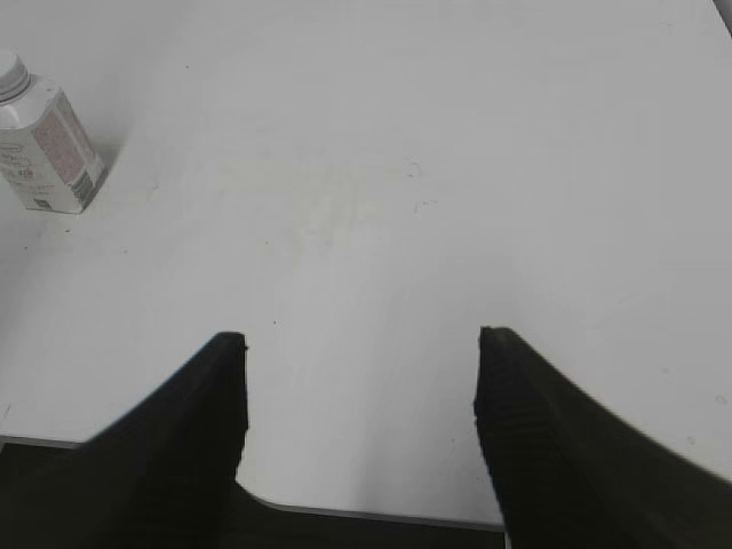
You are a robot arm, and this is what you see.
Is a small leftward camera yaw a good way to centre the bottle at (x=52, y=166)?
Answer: yes
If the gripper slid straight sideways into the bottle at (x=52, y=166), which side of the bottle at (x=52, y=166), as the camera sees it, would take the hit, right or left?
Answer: right
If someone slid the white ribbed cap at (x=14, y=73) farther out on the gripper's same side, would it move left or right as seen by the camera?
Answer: left
